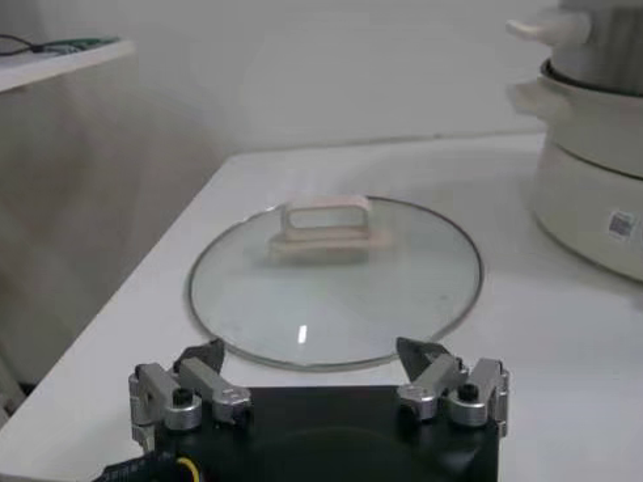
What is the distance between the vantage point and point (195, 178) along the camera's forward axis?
81.5cm

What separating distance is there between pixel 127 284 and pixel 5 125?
2.035 ft

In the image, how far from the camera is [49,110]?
2.554 feet

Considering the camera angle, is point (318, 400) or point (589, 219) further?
point (589, 219)

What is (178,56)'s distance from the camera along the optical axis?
0.707 meters

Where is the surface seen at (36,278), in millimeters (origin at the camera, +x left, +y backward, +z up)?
(703, -1002, -92)

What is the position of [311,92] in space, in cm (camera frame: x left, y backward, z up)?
(1.9, -71.2, 24.5)

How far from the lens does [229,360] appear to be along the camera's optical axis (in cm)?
33.5

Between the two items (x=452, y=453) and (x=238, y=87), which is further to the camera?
(x=238, y=87)

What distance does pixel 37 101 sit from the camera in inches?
30.40

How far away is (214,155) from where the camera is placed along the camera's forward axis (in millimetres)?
788

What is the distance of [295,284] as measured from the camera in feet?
1.339

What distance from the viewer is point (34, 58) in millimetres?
483

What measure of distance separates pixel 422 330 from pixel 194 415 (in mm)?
232

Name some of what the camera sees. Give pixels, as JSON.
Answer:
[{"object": "glass cover", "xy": [338, 283]}]

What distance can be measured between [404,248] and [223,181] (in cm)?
33.9

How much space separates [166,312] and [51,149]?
632 millimetres

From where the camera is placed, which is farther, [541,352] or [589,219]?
[589,219]
